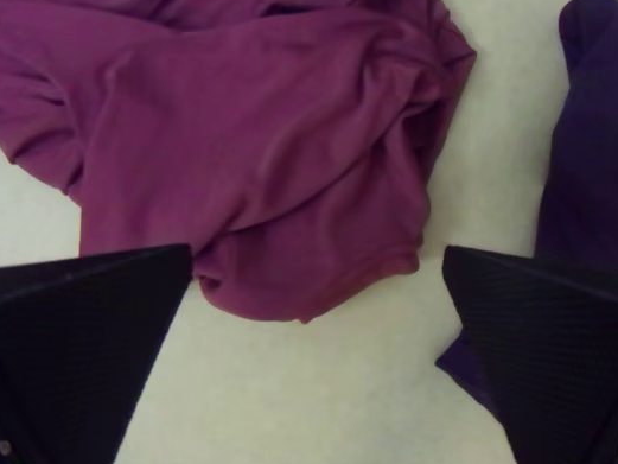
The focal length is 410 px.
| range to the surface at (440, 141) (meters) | 0.205 |
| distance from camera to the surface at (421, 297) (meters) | 0.214 |
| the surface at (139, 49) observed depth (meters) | 0.181 |
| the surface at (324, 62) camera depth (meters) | 0.180 |
